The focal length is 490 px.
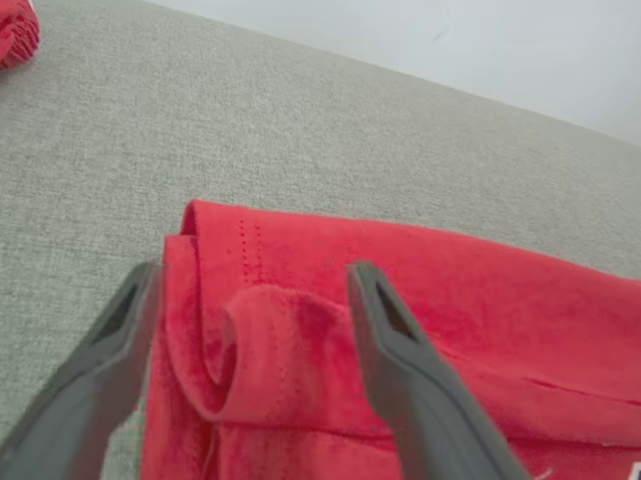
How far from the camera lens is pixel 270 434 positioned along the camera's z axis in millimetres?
110

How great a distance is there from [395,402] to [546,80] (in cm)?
64.4

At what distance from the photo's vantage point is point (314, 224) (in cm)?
14.5

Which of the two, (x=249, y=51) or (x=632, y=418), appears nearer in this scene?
(x=632, y=418)

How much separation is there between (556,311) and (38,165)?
0.569ft

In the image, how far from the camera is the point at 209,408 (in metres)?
0.107

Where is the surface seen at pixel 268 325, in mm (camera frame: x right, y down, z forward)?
(-12, 19, 108)

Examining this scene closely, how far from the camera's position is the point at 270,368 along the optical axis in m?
0.106

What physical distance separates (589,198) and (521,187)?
0.058m

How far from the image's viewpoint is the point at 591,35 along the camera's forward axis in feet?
1.963

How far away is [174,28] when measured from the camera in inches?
10.63

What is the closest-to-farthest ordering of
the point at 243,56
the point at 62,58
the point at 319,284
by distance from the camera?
1. the point at 319,284
2. the point at 62,58
3. the point at 243,56

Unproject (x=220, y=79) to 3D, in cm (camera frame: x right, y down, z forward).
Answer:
(-4.9, -8.0, 23.4)

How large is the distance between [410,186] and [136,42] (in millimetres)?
152

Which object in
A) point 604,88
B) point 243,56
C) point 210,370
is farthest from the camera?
point 604,88

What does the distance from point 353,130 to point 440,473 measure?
198 millimetres

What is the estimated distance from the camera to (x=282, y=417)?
4.27 inches

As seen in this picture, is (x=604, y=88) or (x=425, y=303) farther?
(x=604, y=88)

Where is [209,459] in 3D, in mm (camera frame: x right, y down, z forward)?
(-24, 48, 105)

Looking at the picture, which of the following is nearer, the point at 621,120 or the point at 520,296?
the point at 520,296

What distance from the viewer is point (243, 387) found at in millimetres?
103

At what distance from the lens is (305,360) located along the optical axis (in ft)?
0.368

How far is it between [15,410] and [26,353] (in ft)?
0.046
